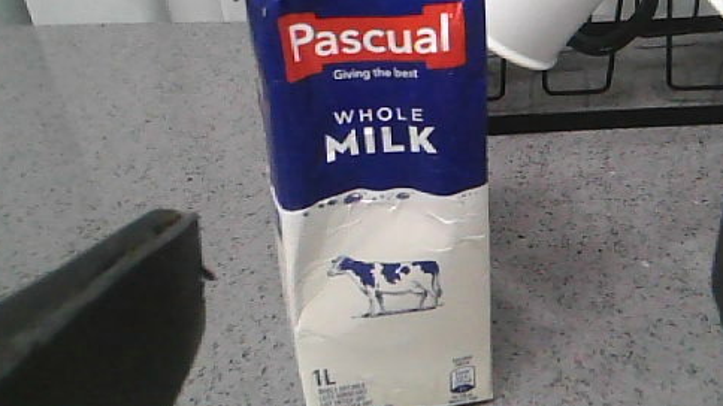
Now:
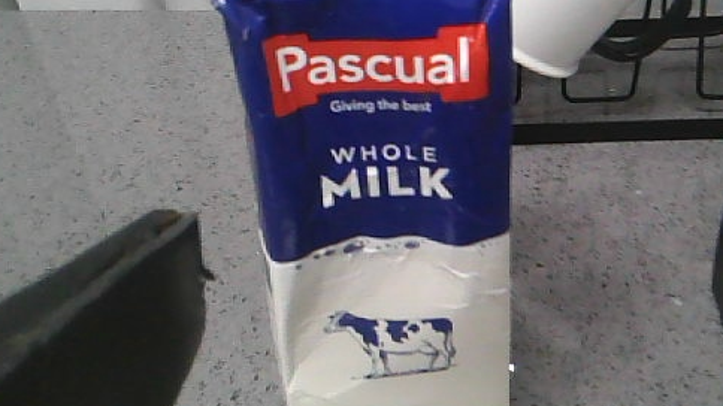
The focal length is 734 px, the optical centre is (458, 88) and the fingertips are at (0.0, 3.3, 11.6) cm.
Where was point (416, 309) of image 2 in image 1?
[407, 253]
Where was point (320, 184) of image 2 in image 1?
[324, 142]
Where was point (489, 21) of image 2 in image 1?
[465, 0]
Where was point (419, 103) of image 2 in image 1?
[407, 70]
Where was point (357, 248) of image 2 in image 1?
[356, 199]
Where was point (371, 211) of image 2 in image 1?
[367, 165]
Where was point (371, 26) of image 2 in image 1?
[367, 5]
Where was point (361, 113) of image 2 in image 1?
[359, 80]
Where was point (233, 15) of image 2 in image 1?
out of view
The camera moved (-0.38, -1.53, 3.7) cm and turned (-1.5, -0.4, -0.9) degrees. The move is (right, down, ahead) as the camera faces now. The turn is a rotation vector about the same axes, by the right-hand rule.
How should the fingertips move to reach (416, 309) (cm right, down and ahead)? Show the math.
Same point in image 1: (407, 253)
Lens distortion: small
With the camera's turn undone = (407, 253) rotated by (1.5, 0.4, 0.9) degrees = (410, 232)
Parallax in y = 232 − 309 = -77 px
Pixels from centre = 232 − 88 = 144 px
Depth = (focal length × move down − pixels from centre × move ahead) / parallax = (734 × (-1.53) − 144 × 3.7) / (-77) = (-1123.02 − 532.8) / (-77) = -1655.82 / (-77) = 21.5 cm
Right of the camera = (x − centre x) × depth / focal length = (416 − 458) × 21.5 / 734 = -1.2 cm
Down from the camera = (y − centre y) × depth / focal length = (309 − 88) × 21.5 / 734 = 6.5 cm
Offset = (right, down, depth) − fingertips = (-1.2, 6.5, 21.5) − (0.0, 3.3, 11.6) = (-1.2, 3.2, 9.9) cm
If I closed now, would that point be between the fingertips? no
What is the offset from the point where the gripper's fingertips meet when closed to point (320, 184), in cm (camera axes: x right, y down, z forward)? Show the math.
Same point in image 1: (324, 142)
Lens distortion: small
With the camera's turn undone = (324, 142) rotated by (1.5, 0.4, 0.9) degrees = (329, 121)
Parallax in y = 121 − 184 = -63 px
Pixels from centre = 121 − 88 = 33 px
Depth = (focal length × move down − pixels from centre × move ahead) / parallax = (734 × (-1.53) − 33 × 3.7) / (-63) = (-1123.02 − 122.1) / (-63) = -1245.12 / (-63) = 19.8 cm
Right of the camera = (x − centre x) × depth / focal length = (320 − 458) × 19.8 / 734 = -3.7 cm
Down from the camera = (y − centre y) × depth / focal length = (184 − 88) × 19.8 / 734 = 2.6 cm
Offset = (right, down, depth) − fingertips = (-3.7, 2.6, 19.8) − (0.0, 3.3, 11.6) = (-3.7, -0.7, 8.2) cm
If I closed now, would that point be between the fingertips? no
